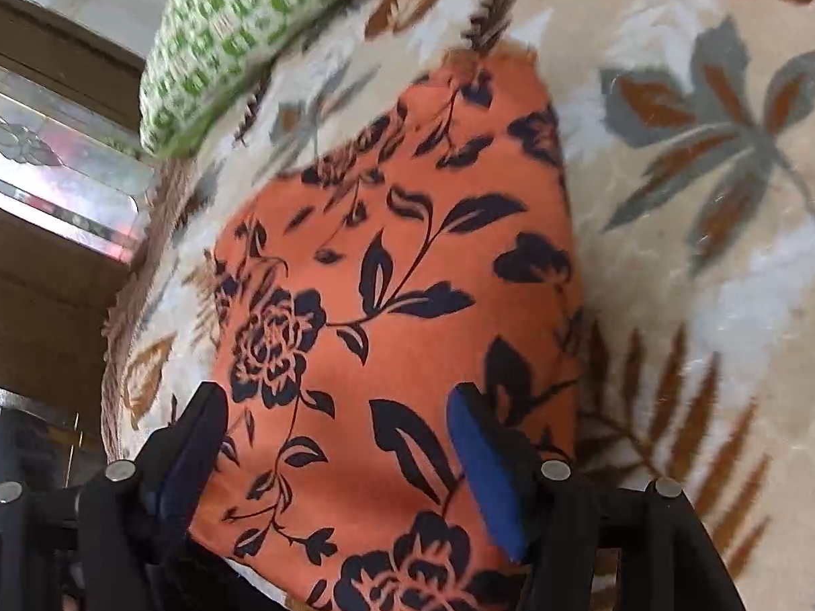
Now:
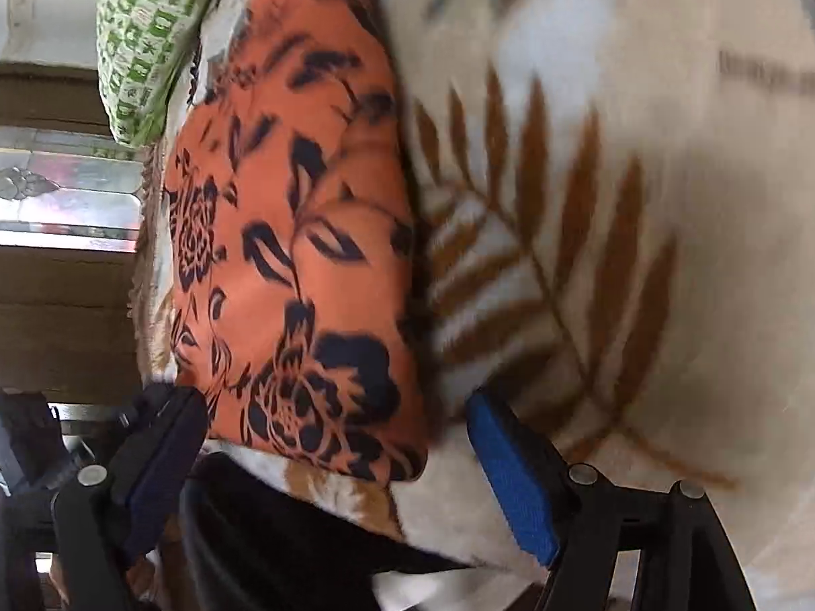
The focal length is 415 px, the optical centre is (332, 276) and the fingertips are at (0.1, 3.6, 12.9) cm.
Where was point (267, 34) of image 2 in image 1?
[443, 162]
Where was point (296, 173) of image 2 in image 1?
[492, 390]
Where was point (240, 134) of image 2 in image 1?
[391, 280]
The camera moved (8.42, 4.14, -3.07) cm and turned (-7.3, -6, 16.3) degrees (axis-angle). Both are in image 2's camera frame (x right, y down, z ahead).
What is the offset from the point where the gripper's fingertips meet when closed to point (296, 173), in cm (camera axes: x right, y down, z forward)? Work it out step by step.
Same point in image 1: (492, 390)
Lens distortion: small
With the camera's turn undone = (492, 390) rotated by (7.3, 6, -16.3) degrees = (559, 283)
Parallax in x = 559 - 296 = 263 px
Pixels from centre = 559 - 332 = 227 px
Depth = (focal length × move right - pixels from centre × move ahead) / parallax = (415 × 8.42 - 227 × (-3.07)) / 263 = (3494.3 - (-696.89)) / 263 = 4191.19 / 263 = 15.9 cm
Right of the camera = (x - centre x) × depth / focal length = (296 - 332) × 15.9 / 415 = -1.4 cm
Down from the camera = (y - centre y) × depth / focal length = (173 - 276) × 15.9 / 415 = -3.9 cm
From the fingertips = (right, down, depth) - fingertips = (-1.4, -3.9, 15.9) - (0.1, 3.6, 12.9) = (-1.5, -7.5, 3.0) cm
Is that point where the fingertips would close? no
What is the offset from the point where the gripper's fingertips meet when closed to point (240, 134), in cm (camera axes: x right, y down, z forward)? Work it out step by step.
Same point in image 1: (391, 280)
Lens distortion: small
With the camera's turn undone = (391, 280) rotated by (7.3, 6, -16.3) degrees = (428, 204)
Parallax in x = 428 - 240 = 188 px
Pixels from centre = 428 - 332 = 96 px
Depth = (focal length × move right - pixels from centre × move ahead) / parallax = (415 × 8.42 - 96 × (-3.07)) / 188 = (3494.3 - (-294.72)) / 188 = 3789.02 / 188 = 20.2 cm
Right of the camera ≈ -4.7 cm
Down from the camera ≈ -7.3 cm
From the fingertips = (right, down, depth) - fingertips = (-4.7, -7.3, 20.2) - (0.1, 3.6, 12.9) = (-4.8, -10.9, 7.3) cm
Is that point where the fingertips would close? no
